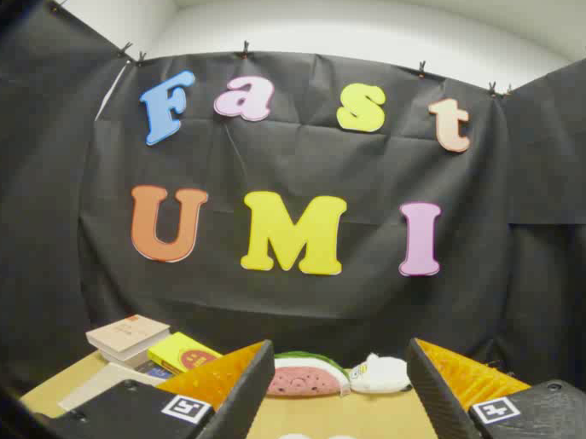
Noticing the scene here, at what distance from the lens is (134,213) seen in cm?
99.2

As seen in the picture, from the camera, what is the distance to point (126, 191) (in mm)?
1008

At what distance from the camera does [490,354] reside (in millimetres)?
822

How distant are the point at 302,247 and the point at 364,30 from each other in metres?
1.337

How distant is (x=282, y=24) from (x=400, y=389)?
75.17 inches

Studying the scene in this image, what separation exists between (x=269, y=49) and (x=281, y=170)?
0.775 m

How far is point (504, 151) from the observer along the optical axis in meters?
0.926

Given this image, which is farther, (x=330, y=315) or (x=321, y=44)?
(x=321, y=44)

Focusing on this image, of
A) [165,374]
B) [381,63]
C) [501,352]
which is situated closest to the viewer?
[165,374]

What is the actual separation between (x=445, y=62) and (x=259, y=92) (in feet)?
3.172

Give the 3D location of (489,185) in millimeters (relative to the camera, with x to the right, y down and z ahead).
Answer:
(801, -171, 921)

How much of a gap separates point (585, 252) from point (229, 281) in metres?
1.260

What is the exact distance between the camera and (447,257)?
0.908 m

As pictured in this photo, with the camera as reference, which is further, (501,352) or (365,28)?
(365,28)

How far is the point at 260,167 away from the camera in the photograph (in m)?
0.997

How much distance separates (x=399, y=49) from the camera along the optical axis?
107.4cm

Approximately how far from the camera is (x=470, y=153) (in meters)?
0.950

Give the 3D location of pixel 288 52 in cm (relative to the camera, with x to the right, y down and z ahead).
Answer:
(-7.1, -89.8, 107.0)

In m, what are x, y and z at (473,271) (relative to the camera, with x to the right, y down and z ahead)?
(0.693, 0.237, 0.886)

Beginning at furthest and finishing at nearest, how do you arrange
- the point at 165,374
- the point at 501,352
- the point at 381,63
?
the point at 381,63 > the point at 501,352 > the point at 165,374

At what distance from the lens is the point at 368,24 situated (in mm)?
1114

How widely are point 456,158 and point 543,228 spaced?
0.496 m
